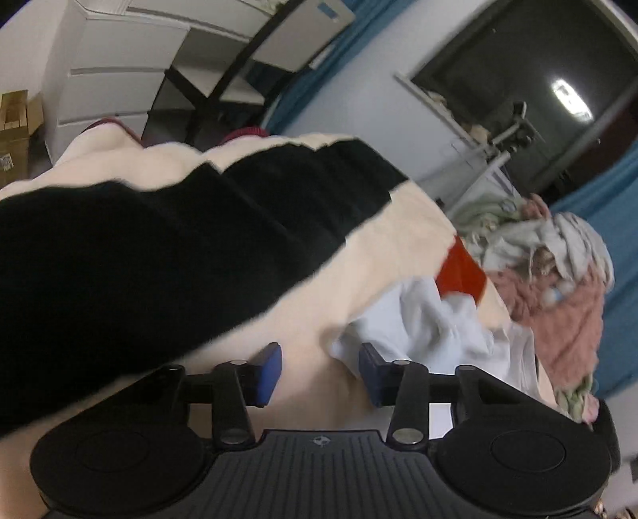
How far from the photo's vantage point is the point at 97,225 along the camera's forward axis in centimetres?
10.5

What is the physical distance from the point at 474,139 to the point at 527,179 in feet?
1.197

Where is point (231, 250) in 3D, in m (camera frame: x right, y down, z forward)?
(-0.049, -0.014, 0.154)

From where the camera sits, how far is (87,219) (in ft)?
0.334

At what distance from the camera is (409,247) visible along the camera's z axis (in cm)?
30.4

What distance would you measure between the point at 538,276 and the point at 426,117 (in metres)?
0.950

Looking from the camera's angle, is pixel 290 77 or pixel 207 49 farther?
pixel 290 77

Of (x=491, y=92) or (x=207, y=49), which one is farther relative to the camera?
(x=491, y=92)

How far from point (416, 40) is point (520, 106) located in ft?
2.349

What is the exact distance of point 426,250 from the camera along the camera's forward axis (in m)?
0.327

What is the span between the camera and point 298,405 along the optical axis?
0.142m

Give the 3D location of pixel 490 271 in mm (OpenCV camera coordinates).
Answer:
(607, -22, 950)

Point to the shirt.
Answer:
(422, 323)

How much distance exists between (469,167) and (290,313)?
122.3 cm

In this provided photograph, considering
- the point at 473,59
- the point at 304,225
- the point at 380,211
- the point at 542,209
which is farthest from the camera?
the point at 473,59

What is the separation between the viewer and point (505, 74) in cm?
107.1

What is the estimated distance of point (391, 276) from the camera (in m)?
0.249

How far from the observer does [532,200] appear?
967 millimetres
